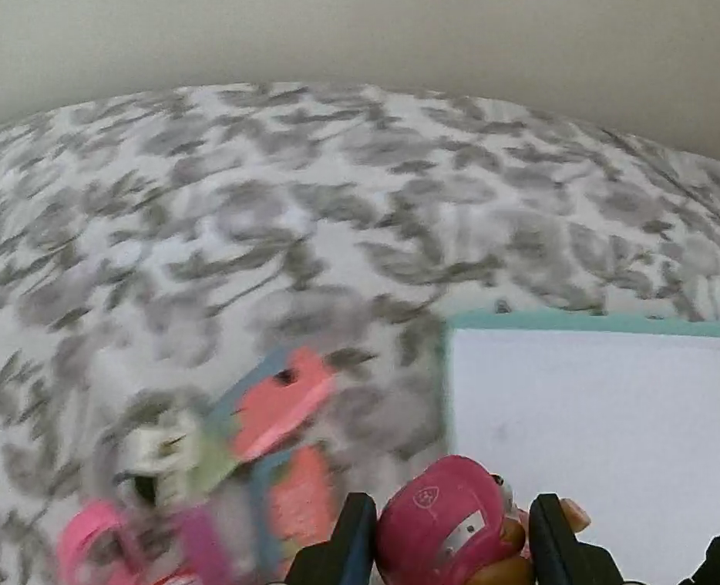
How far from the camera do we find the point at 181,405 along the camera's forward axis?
0.269 meters

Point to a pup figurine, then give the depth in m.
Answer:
(451, 542), 0.090 m

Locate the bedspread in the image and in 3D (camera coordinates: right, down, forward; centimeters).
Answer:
(220, 203), at (-11.0, -7.2, 35.8)

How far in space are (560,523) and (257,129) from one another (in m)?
0.418

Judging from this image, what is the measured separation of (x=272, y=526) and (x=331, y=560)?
143 millimetres

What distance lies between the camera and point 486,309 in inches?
11.88

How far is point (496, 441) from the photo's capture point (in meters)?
0.248

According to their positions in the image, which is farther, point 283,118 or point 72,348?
point 283,118

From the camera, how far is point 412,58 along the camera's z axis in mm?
464

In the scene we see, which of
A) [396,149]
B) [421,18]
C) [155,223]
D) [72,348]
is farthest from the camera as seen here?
[421,18]

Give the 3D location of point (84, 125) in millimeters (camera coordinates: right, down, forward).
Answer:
(-328, -209, 466)

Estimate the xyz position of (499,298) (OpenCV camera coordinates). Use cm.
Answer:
(9.2, 0.3, 30.7)

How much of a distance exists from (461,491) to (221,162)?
0.368m

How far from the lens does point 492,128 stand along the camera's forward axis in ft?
1.379

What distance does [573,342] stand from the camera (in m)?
0.280

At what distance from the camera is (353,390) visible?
273 mm

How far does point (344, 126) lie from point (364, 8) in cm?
14.2

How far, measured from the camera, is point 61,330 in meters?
0.305

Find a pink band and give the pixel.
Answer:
(92, 566)

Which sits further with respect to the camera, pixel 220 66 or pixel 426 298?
pixel 220 66
